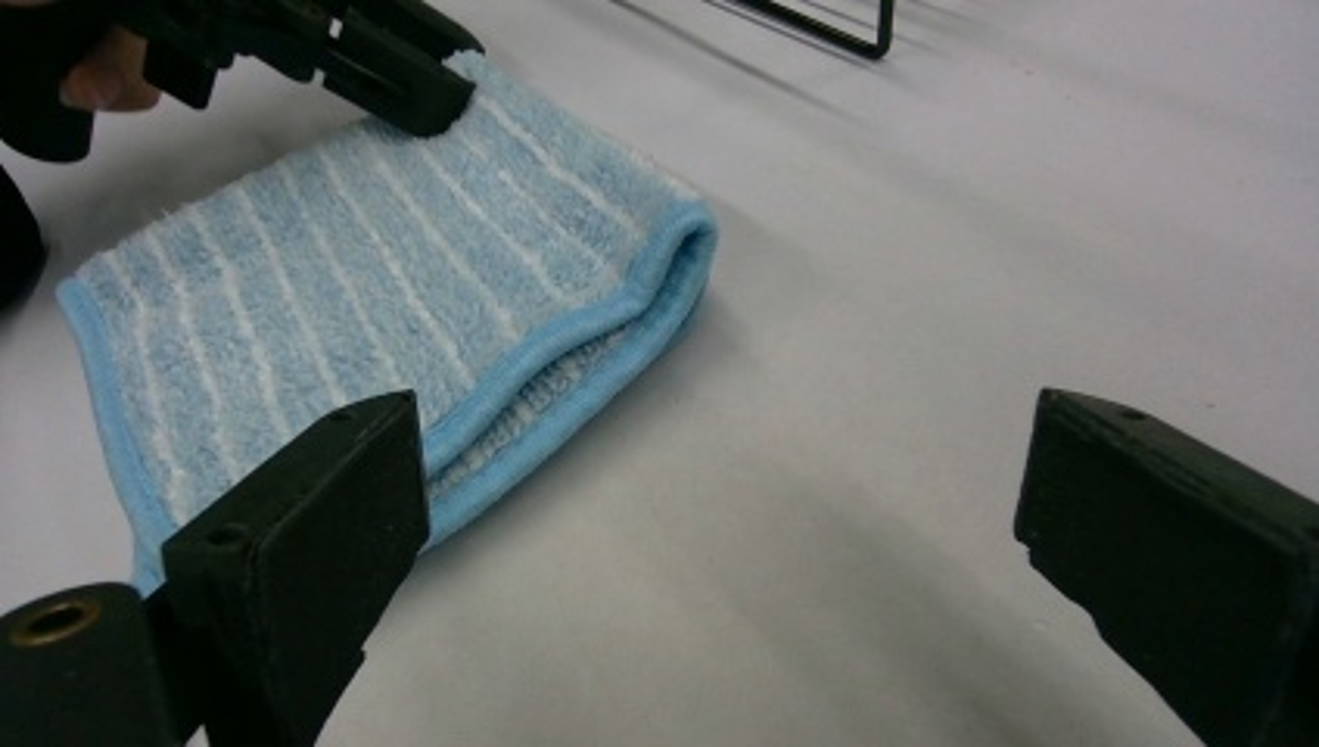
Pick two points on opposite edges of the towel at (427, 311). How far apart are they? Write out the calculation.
True span ≈ 15.1 cm
Edges: (115, 482), (669, 179)
Span in pixels = √((669 - 115)² + (482 - 179)²) = 631 px
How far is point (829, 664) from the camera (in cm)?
12.7
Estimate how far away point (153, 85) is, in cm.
20.8
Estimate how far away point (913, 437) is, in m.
0.147
